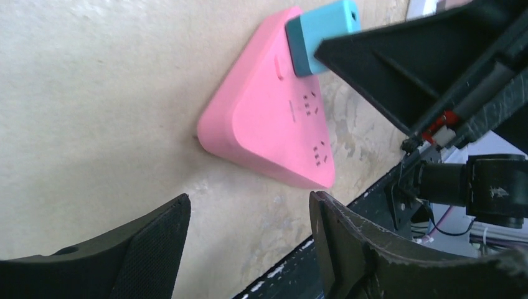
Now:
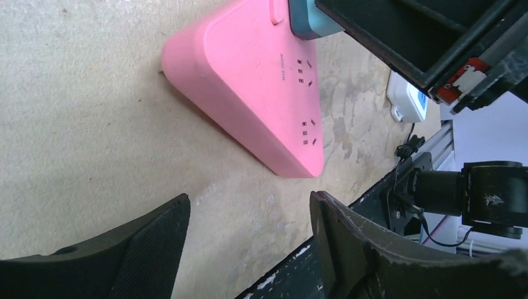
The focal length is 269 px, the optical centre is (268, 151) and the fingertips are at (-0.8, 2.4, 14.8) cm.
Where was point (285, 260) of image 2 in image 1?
[292, 252]
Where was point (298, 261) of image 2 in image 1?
[304, 252]
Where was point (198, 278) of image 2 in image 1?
[215, 269]
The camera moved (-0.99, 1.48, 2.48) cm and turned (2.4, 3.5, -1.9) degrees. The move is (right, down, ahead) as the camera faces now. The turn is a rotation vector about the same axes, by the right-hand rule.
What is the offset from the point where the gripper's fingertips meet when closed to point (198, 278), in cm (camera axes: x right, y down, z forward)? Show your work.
In image 1: (215, 269)
Lens distortion: small
Corrected for the turn = (215, 269) rotated by (-2.4, -3.5, 1.9) degrees = (192, 282)
Disparity in x = 192 - 198 = -6 px, too small to triangulate
Estimated depth ≈ 16.5 cm
Right of the camera = (x - centre x) × depth / focal length = (198 - 268) × 16.5 / 269 = -4.3 cm
Down from the camera = (y - centre y) × depth / focal length = (278 - 151) × 16.5 / 269 = 7.8 cm
Offset = (right, down, depth) - fingertips = (-4.3, 7.8, 16.5) - (-0.8, 2.4, 14.8) = (-3.5, 5.4, 1.7) cm
Between the fingers? no
